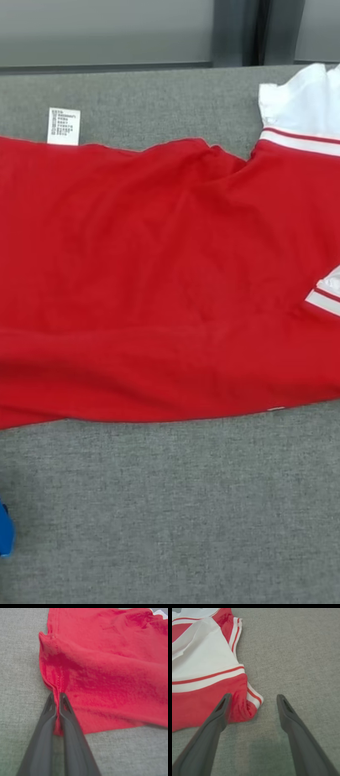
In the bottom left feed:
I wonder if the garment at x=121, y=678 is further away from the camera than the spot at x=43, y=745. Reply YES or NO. YES
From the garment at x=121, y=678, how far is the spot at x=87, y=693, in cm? The distance is about 3.5 cm.
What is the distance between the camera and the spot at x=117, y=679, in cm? 11.4 cm from the camera.
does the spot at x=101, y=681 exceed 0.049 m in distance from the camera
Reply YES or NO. YES
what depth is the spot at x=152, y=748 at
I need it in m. About 0.105 m from the camera.
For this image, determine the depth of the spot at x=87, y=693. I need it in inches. I'd estimate 4.2 in.
